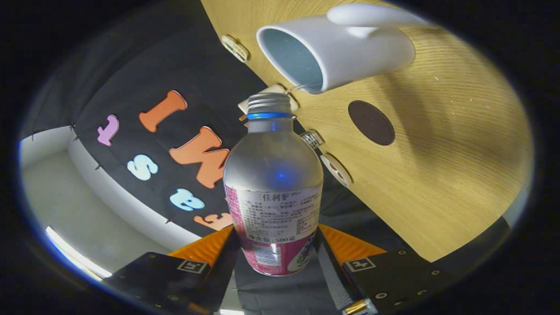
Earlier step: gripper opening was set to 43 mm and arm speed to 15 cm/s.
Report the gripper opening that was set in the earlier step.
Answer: 43 mm
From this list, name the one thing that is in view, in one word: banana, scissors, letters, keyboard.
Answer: Letters
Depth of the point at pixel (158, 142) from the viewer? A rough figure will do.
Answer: ~65 cm
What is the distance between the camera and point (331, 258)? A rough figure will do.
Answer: ~9 cm
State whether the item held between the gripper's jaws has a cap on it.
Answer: No, its threaded neck is open with no cap on.
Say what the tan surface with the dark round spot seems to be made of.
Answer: It seems to be made of wood, with a visible grain.
